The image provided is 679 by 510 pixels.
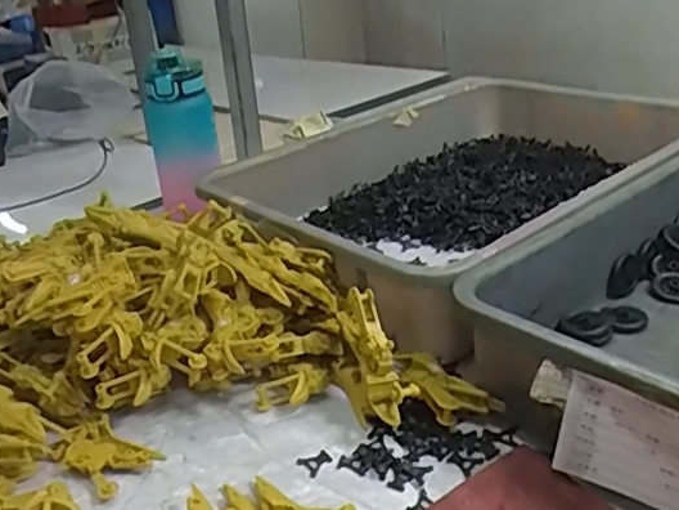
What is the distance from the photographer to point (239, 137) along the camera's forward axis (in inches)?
43.17

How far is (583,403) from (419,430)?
12.8 centimetres

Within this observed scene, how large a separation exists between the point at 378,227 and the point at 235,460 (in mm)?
382

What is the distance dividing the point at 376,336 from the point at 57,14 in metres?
1.624

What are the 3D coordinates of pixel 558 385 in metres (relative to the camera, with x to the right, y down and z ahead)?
(0.136, 0.081, 0.462)

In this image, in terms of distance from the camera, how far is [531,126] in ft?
3.510

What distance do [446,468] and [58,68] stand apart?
3.400 feet

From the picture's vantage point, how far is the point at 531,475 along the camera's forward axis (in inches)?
18.74

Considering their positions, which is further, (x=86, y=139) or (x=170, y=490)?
(x=86, y=139)

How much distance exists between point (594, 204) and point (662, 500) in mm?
271

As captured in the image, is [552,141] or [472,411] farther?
[552,141]

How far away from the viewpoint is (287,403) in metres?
0.574

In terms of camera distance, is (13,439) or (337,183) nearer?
(13,439)

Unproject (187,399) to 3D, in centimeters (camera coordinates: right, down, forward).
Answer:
(-12.5, 11.8, 59.6)

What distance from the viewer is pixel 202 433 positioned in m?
0.558

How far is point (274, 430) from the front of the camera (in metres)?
0.558

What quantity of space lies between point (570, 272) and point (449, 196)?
280 mm

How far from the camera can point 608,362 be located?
435 millimetres

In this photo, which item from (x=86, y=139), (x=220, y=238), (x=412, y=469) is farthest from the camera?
(x=86, y=139)

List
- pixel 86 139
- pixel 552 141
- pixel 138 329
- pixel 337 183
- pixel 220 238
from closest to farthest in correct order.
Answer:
pixel 138 329, pixel 220 238, pixel 337 183, pixel 552 141, pixel 86 139

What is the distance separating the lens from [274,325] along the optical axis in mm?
590

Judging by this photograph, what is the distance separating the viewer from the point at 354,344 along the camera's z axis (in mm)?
562

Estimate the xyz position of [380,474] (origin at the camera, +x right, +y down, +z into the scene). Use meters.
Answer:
(0.028, 0.150, 0.504)
